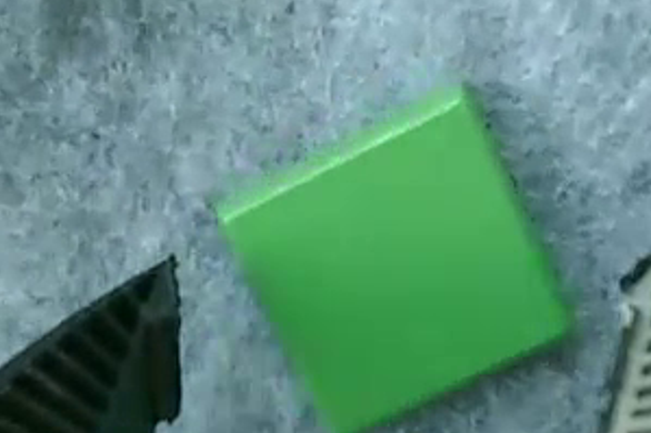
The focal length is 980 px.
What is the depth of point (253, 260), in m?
0.128
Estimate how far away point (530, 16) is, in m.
0.130
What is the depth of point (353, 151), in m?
0.125
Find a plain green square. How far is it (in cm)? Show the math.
Location: (392, 257)
Endpoints: (274, 326), (521, 206)
Span in pixels = √((521 - 274)² + (326 - 206)²) = 275 px
Actual span ≈ 3.5 cm
Depth = focal length × actual span / span in pixels = 980 × 3.5 / 275 = 12.5 cm
